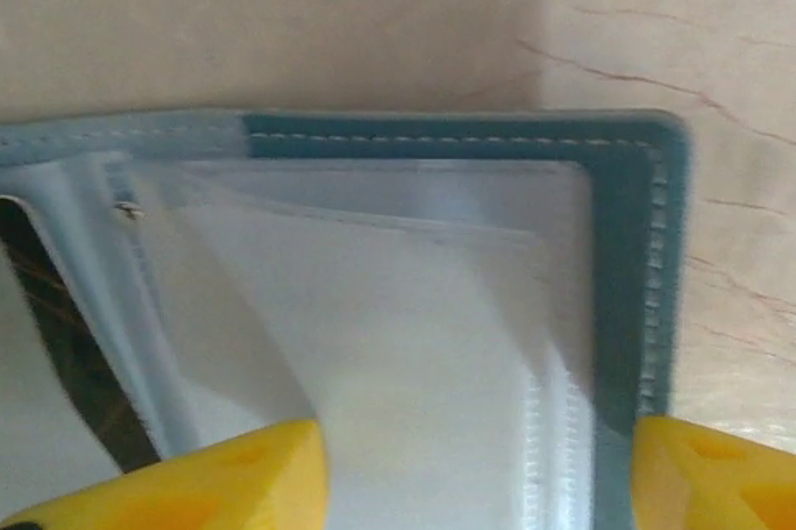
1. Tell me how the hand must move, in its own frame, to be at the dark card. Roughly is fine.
That's 0.07 m to the left, 0.01 m up and 0.02 m forward.
